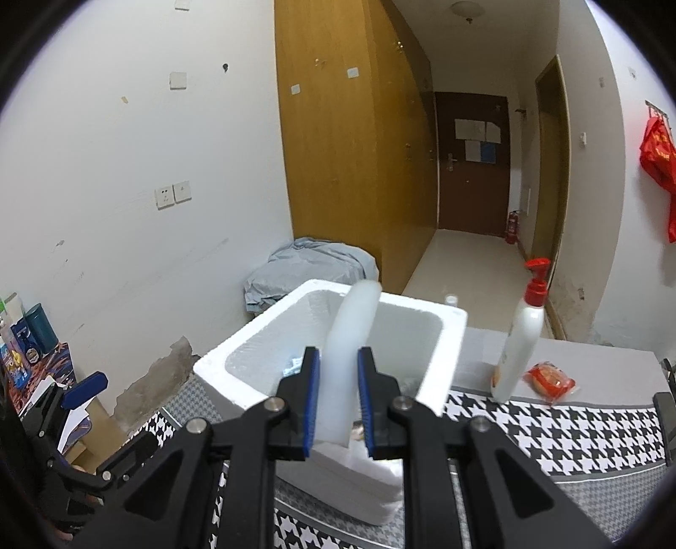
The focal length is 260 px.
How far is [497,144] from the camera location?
2615mm

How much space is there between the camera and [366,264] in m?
1.39

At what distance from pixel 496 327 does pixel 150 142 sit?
2.21m

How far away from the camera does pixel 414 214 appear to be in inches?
83.59

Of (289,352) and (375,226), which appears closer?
(289,352)

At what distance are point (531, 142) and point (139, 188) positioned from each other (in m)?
3.42

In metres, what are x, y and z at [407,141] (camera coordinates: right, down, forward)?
(0.510, -1.081, 1.649)

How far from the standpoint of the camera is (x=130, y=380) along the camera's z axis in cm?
77.9

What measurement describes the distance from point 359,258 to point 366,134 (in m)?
0.66

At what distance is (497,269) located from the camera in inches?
90.92

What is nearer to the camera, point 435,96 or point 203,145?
point 203,145

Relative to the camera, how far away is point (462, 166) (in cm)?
302.5

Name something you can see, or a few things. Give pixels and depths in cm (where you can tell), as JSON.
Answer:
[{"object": "white foam strip", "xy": [350, 338], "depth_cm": 12.9}, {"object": "small spray bottle cap", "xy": [451, 300]}, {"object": "red packet", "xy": [549, 378], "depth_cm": 27.3}]

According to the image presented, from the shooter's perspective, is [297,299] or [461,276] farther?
[461,276]

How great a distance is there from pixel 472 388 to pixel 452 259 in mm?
2551

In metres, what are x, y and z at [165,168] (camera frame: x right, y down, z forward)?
(-0.705, -0.485, 0.801)

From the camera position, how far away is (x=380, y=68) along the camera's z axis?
104.5 centimetres

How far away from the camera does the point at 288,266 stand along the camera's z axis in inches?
54.01
